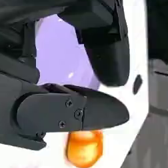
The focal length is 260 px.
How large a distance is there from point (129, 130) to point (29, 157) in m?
0.432

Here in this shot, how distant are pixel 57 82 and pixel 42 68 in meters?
0.048

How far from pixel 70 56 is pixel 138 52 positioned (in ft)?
1.045

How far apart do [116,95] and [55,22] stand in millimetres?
312

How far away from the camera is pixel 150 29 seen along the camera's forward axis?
0.886 meters

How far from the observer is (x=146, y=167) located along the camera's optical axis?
371.7 centimetres

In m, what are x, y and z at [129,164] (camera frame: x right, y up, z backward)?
(0.527, -0.938, -3.077)

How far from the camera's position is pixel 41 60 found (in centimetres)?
35.3

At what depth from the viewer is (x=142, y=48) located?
70.2cm

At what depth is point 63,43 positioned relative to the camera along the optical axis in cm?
38.5

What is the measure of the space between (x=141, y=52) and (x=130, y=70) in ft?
0.247

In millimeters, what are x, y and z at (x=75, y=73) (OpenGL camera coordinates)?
(-14, 18, -433)

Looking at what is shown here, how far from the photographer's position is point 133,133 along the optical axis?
801 millimetres

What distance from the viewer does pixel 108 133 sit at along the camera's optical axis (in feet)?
2.075

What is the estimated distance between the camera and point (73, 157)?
457mm

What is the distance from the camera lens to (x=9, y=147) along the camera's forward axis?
1.123 feet

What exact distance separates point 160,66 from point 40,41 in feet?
2.384

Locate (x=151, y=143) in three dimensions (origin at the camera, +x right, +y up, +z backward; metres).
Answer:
(0.929, -0.822, -3.648)
